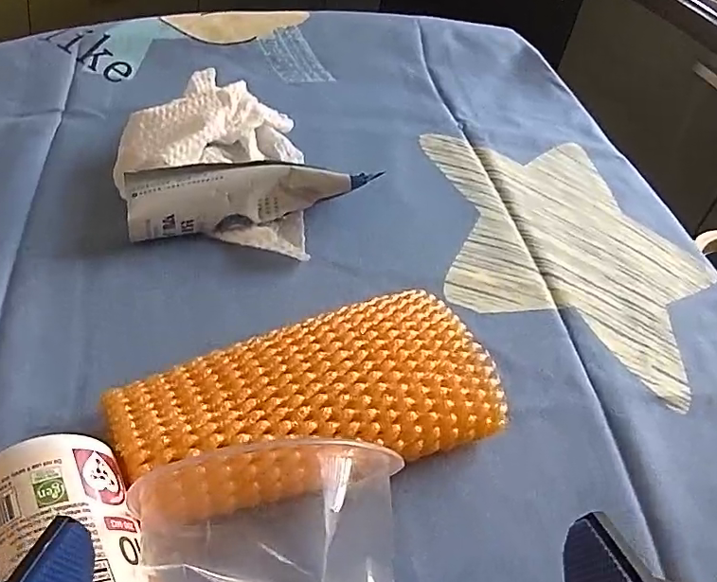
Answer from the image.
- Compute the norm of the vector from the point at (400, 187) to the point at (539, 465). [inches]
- 6.9 in
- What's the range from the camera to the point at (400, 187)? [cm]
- 32.9 cm
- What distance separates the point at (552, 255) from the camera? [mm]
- 314 mm
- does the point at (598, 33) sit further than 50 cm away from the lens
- yes
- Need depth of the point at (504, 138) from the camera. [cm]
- 39.6 cm
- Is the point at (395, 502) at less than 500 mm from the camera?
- yes
